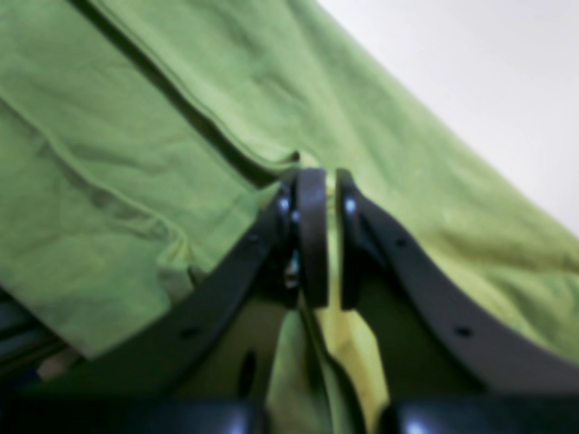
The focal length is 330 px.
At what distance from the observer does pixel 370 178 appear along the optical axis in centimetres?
17.0

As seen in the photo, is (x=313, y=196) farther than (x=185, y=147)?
No

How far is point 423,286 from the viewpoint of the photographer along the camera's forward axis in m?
0.067

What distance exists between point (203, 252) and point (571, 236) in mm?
191

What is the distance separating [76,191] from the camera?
0.567 ft

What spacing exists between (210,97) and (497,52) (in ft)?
0.533

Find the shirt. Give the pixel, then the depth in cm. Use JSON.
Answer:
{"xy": [122, 150], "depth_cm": 17.5}

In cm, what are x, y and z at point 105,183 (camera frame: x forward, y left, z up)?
(17.3, 8.9, 1.6)

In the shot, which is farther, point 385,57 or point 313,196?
point 385,57

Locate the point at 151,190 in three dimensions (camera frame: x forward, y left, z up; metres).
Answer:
(0.173, 0.068, 0.013)

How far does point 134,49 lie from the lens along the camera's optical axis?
0.585 feet

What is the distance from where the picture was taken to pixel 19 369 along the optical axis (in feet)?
0.874

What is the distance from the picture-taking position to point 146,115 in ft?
0.579

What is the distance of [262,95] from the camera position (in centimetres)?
17.5

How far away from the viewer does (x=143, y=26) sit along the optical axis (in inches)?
6.99

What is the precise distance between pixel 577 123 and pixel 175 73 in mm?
227

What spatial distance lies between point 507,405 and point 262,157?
0.148 metres
